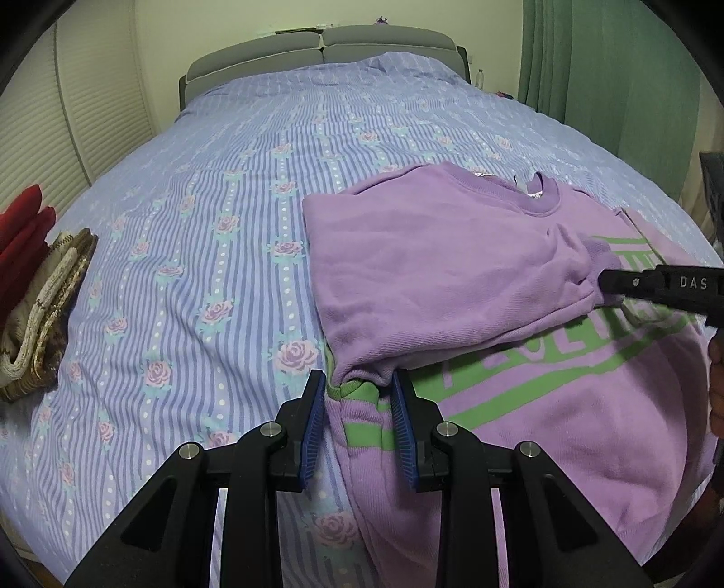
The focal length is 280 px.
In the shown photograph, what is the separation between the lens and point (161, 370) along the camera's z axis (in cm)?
13.8

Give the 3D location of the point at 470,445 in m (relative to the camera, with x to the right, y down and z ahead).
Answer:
(0.032, 0.039, 0.068)

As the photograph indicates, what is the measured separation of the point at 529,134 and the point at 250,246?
0.519 metres

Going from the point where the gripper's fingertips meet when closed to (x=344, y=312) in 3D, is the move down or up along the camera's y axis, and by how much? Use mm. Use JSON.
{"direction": "up", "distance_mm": 32}

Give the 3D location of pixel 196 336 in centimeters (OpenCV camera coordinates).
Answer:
(-9.9, 1.7, 14.9)

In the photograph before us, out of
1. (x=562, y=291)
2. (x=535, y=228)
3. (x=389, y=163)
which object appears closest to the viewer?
(x=562, y=291)

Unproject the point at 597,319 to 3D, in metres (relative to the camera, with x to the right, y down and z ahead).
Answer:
(0.173, 0.008, 0.147)

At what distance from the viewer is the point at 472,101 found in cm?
51.1

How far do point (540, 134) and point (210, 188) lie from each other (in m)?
0.572

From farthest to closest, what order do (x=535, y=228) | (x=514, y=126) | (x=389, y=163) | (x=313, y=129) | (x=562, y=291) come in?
1. (x=514, y=126)
2. (x=313, y=129)
3. (x=389, y=163)
4. (x=535, y=228)
5. (x=562, y=291)

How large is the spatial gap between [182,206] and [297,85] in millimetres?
1068

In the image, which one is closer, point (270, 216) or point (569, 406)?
point (569, 406)

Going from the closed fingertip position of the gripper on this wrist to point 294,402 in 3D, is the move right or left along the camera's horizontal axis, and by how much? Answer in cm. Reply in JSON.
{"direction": "left", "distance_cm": 2.3}

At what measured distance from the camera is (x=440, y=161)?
258mm

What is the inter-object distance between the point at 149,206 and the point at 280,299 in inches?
9.56

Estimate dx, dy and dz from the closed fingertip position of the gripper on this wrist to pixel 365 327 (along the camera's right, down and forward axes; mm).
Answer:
(3, -26, -3)

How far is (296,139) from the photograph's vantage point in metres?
0.308

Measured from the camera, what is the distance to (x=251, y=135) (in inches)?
14.24

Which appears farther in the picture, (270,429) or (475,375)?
(475,375)

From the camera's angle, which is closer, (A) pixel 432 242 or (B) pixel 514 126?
(A) pixel 432 242

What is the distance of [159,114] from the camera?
1.319 meters

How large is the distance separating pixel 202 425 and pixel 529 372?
0.171 m

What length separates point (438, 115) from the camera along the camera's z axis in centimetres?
39.6

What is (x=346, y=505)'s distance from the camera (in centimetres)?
9.8

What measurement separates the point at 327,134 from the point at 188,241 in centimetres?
22.9

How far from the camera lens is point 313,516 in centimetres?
9.5

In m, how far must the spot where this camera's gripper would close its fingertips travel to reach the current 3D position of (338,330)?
0.026
